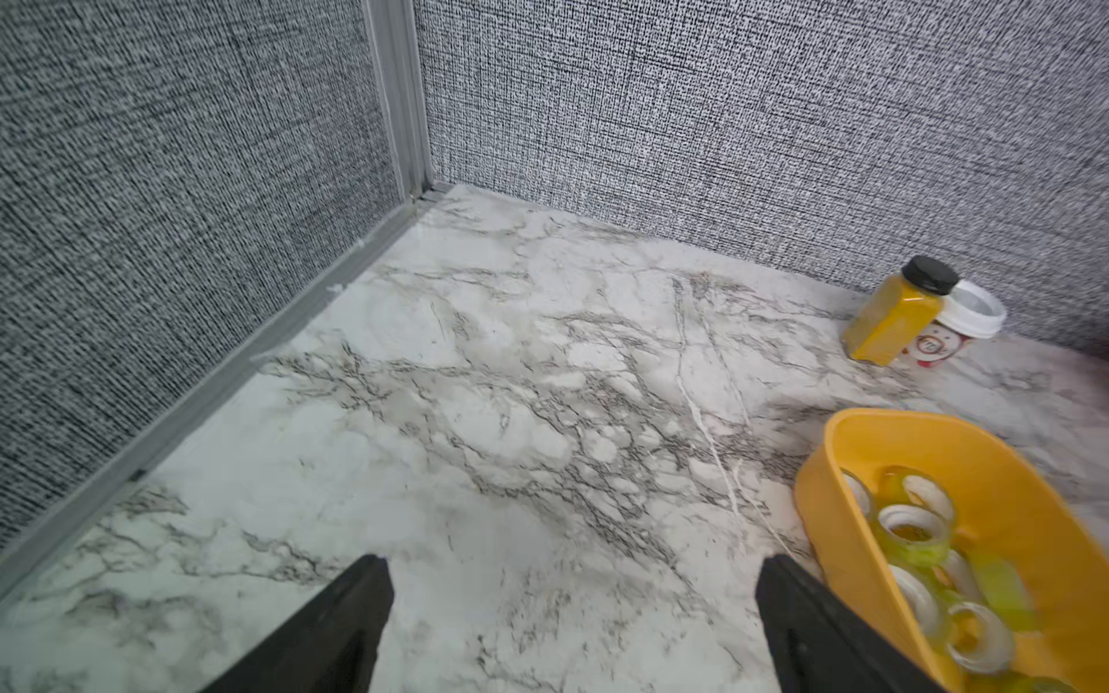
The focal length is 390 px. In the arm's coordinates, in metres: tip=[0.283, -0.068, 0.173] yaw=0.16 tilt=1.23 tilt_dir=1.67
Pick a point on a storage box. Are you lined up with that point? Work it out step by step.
Storage box: pixel (853, 432)
Where the gripper would land if lowered straight down: (522, 666)
Error right in the image ≈ 0.224 m
Error up in the image ≈ 0.123 m
Image right, in the arm's axes = (cos(yaw), sin(yaw)) = (cos(0.16), sin(0.16)) = (0.987, 0.159)
Image up, in the arm's axes = (-sin(yaw), cos(yaw)) = (-0.159, 0.987)
Move = error right × image right + error up × image up = 0.224 × (0.987, 0.159) + 0.123 × (-0.159, 0.987) = (0.202, 0.157) m
Target = tip + move = (0.283, -0.068) + (0.202, 0.157) = (0.485, 0.089) m
Length of the move = √(0.202² + 0.157²) = 0.256 m
Lined up (within 0.02 m)? 0.256 ≥ 0.02, so no
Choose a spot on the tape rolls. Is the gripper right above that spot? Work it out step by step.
Tape rolls: pixel (912, 528)
Where the gripper would land if lowered straight down: (522, 666)
Error right in the image ≈ 0.275 m
Error up in the image ≈ 0.076 m
Image right, in the arm's axes = (cos(yaw), sin(yaw)) = (cos(0.16), sin(0.16)) = (0.987, 0.159)
Image up, in the arm's axes = (-sin(yaw), cos(yaw)) = (-0.159, 0.987)
Move = error right × image right + error up × image up = 0.275 × (0.987, 0.159) + 0.076 × (-0.159, 0.987) = (0.259, 0.119) m
Target = tip + move = (0.283, -0.068) + (0.259, 0.119) = (0.542, 0.051) m
Length of the move = √(0.259² + 0.119²) = 0.285 m
Lined up (within 0.02 m)? 0.285 ≥ 0.02, so no
